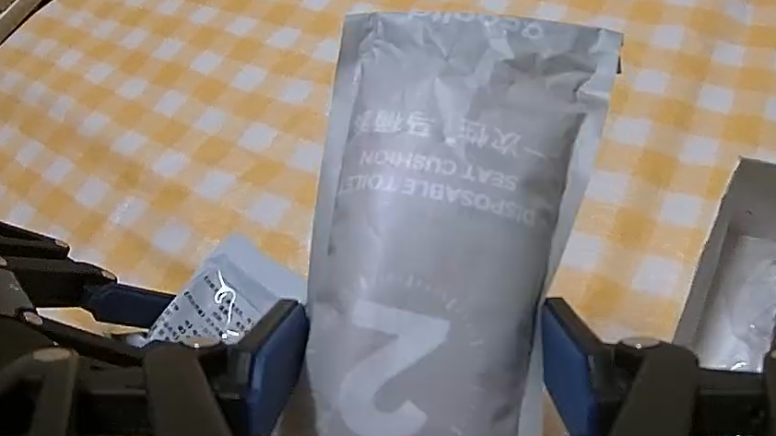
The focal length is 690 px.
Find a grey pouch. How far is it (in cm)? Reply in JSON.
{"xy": [464, 124], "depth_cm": 13.8}
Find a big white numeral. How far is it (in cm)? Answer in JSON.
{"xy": [418, 333], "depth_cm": 13.1}
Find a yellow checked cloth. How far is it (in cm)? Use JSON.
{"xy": [146, 121], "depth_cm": 41.4}
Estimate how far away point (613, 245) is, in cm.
31.0
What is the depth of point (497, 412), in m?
0.133
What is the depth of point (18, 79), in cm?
46.5
